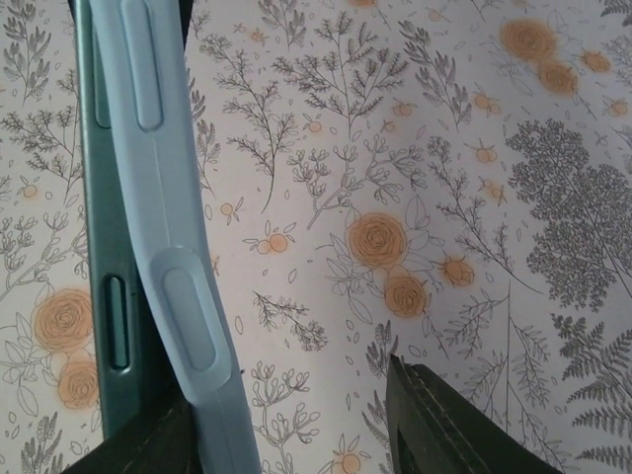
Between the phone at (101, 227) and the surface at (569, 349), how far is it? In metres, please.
As the crow flies, the surface at (569, 349) to the phone at (101, 227) is 0.285 m.
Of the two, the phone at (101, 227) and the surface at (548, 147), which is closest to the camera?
Looking at the phone at (101, 227) and the surface at (548, 147), the camera sits closer to the phone at (101, 227).
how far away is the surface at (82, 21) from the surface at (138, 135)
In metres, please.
The Euclidean distance from the surface at (138, 135) to the surface at (82, 21) measures 0.023 m.
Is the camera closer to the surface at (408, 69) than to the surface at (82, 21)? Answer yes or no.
no
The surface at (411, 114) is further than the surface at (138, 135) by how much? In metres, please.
The difference in camera distance, the surface at (411, 114) minus the surface at (138, 135), is 0.257 m.
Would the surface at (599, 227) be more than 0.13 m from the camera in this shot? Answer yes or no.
yes
